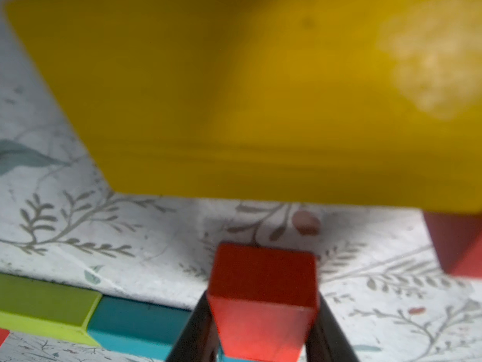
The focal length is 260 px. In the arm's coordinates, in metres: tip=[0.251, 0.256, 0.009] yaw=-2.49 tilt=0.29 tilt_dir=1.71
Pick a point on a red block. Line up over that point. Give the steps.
Red block: at (262, 287)
Spot straight below the gripper: (267, 302)
Error right in the picture ≈ 0.000 m
Error up in the picture ≈ 0.029 m
Picture right, in the arm's axes = (cos(yaw), sin(yaw)) = (cos(-2.49), sin(-2.49)) = (-0.795, -0.606)
Picture up, in the arm's axes = (-sin(yaw), cos(yaw)) = (0.606, -0.795)
Move = error right · picture right + error up · picture up = 0.000 · (-0.795, -0.606) + 0.029 · (0.606, -0.795) = (0.018, -0.023) m
New position = tip + move = (0.251, 0.256) + (0.018, -0.023) = (0.269, 0.233) m
Distance to move = √(0.018² + (-0.023)²) = 0.029 m
Lined up already (within 0.02 m)? 0.029 ≥ 0.02, so no
